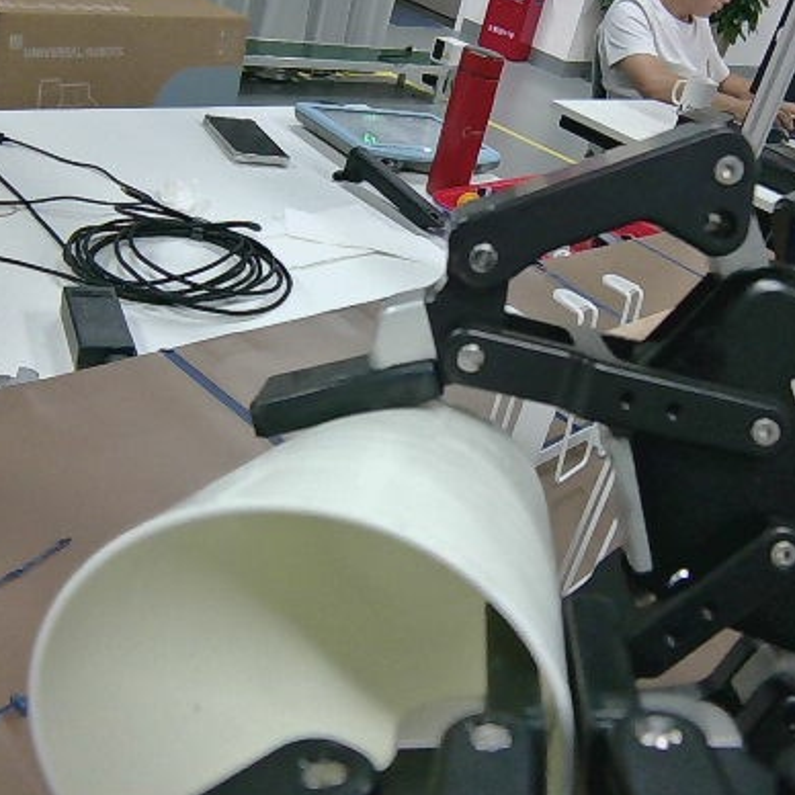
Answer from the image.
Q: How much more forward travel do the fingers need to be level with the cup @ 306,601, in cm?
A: 3.0 centimetres
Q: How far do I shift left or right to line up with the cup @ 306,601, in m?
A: 0.049 metres left
